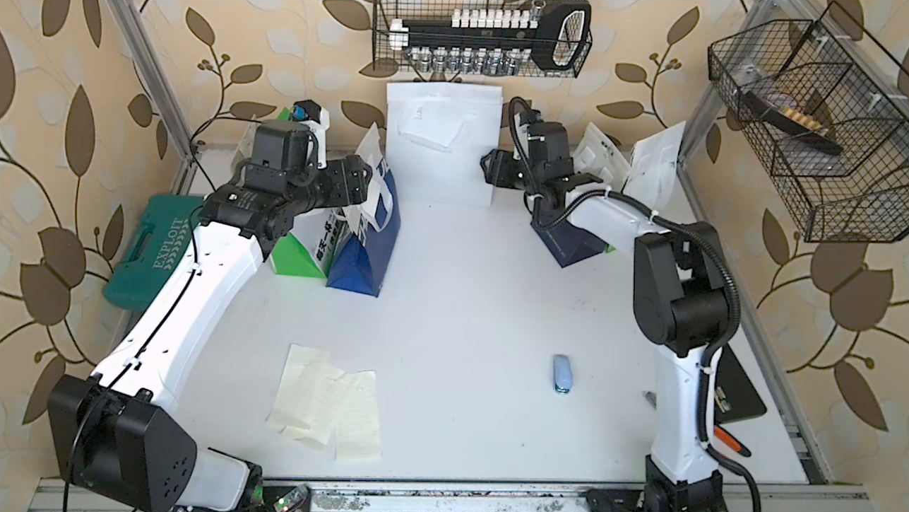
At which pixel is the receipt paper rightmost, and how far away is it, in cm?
(538, 420), 84.4 cm
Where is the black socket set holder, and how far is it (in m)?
(552, 35), 0.851 m
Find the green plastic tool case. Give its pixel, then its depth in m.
(159, 214), 1.050 m
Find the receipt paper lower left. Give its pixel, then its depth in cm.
(357, 409), 85.9 cm
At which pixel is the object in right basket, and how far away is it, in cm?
(801, 122), 76.4 cm
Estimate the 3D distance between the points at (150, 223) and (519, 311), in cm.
74.5
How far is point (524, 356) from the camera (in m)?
0.906
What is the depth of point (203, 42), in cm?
105.6
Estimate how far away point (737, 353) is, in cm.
88.9
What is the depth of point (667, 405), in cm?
63.1
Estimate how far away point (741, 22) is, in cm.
100.7
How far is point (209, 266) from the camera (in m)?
0.501
